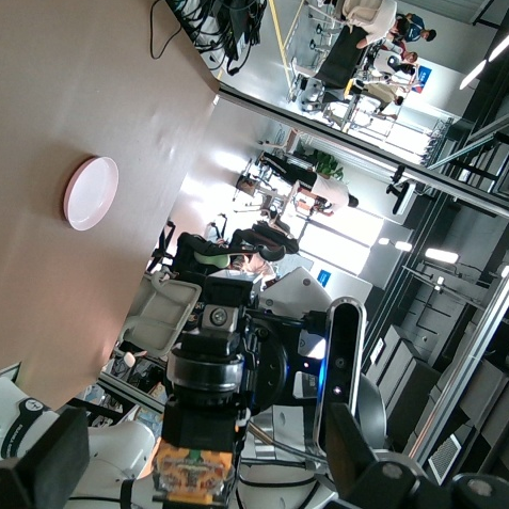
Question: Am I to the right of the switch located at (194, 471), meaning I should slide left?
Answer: yes

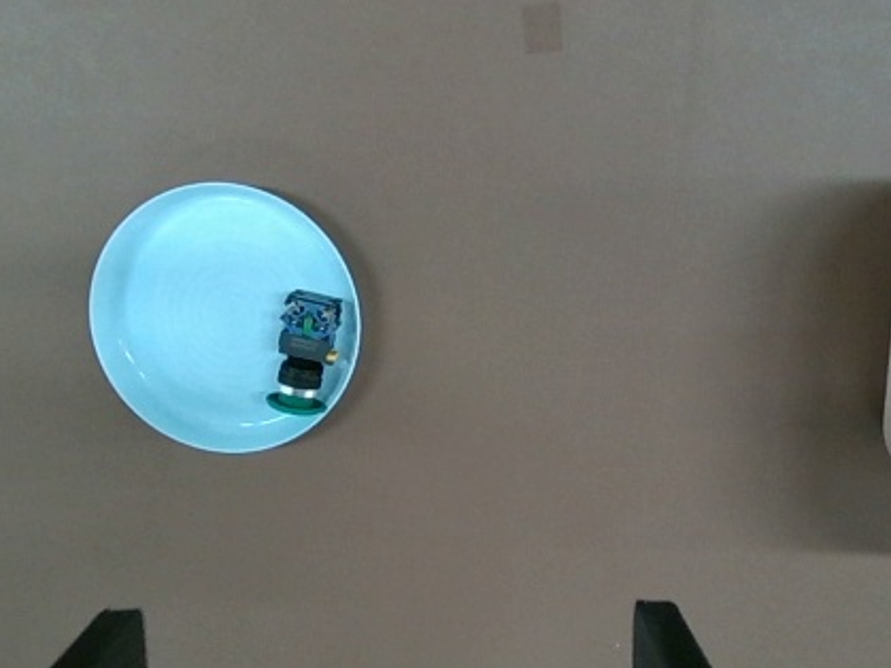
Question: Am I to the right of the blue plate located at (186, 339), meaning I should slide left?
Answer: yes

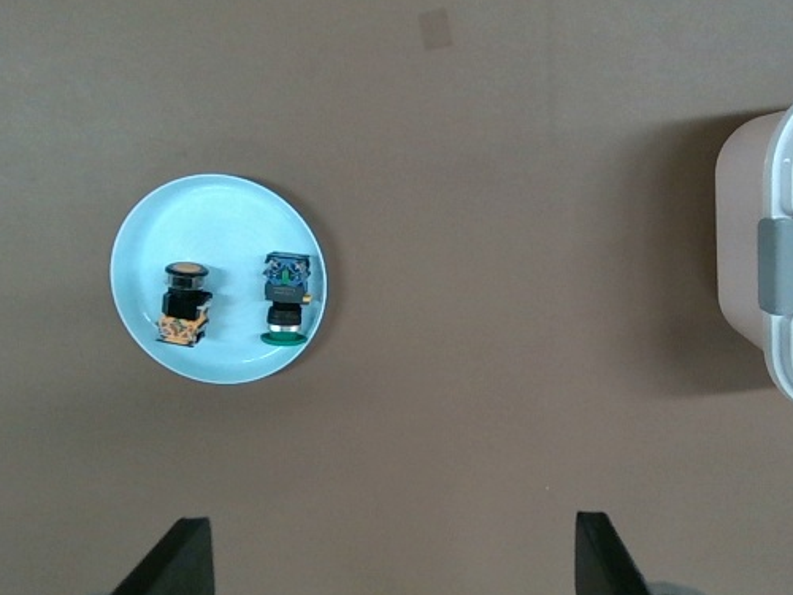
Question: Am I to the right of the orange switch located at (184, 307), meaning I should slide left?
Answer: yes

